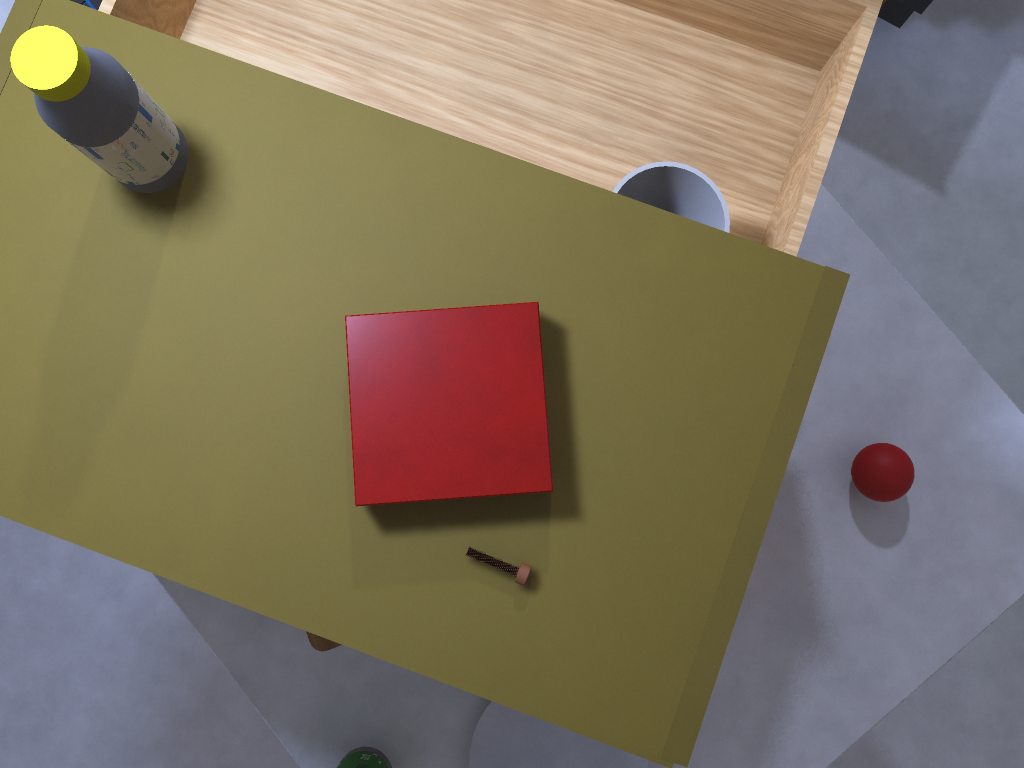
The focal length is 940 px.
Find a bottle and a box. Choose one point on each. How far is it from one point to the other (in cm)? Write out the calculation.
Bottle: pixel (100, 109), depth ≈ 44.7 cm
Box: pixel (448, 404), depth ≈ 49.7 cm
Offset across the image ≈ 21.4 cm
Depth offset = 49.7 - 44.7 = 5.0 cm
Total distance = √(offset across the image² + depth offset²) = √(21.4² + 5.0²) = 22.0 cm
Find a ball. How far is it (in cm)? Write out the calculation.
Position in the image: (882, 472)
Opposite edges: (883, 443), (883, 501)
Size in the image = 501 - 443 = 58 px
Actual size ≈ 5.4 cm
Depth = focal length × actual size / size in the image = 940 × 5.4 / 58 = 87.5 cm
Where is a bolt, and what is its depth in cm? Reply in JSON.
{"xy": [503, 565], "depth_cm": 50.7}
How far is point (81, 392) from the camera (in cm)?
52.7
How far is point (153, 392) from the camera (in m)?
0.527
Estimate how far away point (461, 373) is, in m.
0.499
